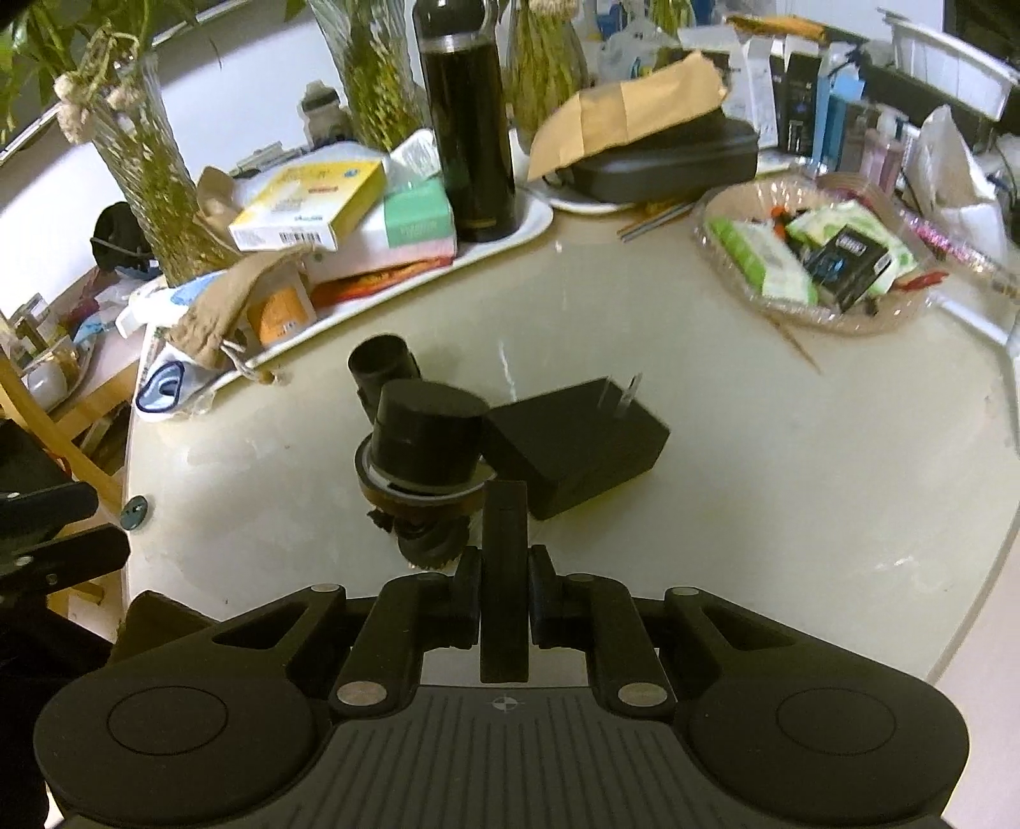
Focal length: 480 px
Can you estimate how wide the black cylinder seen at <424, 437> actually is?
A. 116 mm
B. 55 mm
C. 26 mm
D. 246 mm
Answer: B
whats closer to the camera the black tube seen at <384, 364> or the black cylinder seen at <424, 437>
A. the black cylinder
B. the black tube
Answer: A
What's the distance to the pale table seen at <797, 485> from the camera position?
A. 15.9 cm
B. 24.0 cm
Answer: B
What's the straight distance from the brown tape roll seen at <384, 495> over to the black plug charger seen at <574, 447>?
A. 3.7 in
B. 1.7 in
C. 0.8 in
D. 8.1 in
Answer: A
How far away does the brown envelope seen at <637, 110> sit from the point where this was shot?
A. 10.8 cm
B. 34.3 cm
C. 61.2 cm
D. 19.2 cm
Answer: B
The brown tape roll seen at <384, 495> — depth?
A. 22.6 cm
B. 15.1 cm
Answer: A
